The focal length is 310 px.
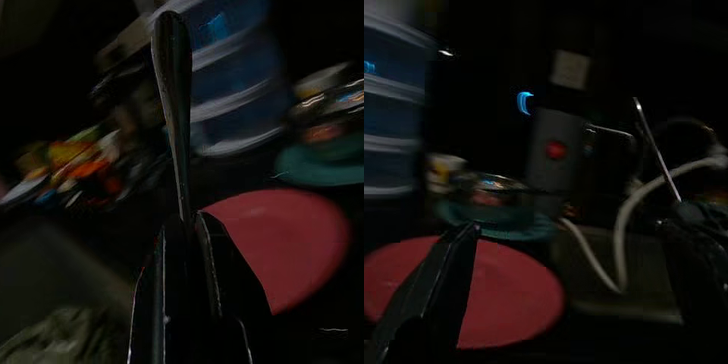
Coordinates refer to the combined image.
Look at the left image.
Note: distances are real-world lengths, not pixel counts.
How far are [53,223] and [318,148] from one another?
68.4cm

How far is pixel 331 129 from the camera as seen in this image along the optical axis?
39.5cm

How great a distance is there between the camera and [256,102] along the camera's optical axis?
0.617 m

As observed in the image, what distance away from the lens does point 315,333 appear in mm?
230

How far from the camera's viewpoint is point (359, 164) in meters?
0.401

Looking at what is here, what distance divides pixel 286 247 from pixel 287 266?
0.032 meters

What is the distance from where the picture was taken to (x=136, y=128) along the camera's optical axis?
34.64 inches

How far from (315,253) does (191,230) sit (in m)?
0.230

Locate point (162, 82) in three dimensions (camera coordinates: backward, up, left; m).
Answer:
(-0.103, 0.034, 0.007)

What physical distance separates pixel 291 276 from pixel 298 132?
0.230 meters

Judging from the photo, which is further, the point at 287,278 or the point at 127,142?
the point at 127,142

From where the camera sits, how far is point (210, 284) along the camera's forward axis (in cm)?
7.0

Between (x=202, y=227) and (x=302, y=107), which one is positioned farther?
(x=302, y=107)

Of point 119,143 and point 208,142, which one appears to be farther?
point 119,143

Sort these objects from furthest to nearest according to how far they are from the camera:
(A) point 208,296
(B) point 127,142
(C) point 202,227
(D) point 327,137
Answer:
(B) point 127,142, (D) point 327,137, (C) point 202,227, (A) point 208,296

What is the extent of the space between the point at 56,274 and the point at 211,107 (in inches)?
22.42

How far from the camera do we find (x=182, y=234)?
8.7cm

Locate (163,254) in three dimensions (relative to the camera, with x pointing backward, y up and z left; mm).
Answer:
(-79, -19, 5)

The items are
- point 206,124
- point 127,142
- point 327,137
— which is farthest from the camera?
point 127,142

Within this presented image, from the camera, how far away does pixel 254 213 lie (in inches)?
15.84

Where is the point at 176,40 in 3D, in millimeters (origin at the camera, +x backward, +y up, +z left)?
(-103, 48, 2)

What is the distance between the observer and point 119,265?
457 millimetres

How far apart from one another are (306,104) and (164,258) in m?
0.494
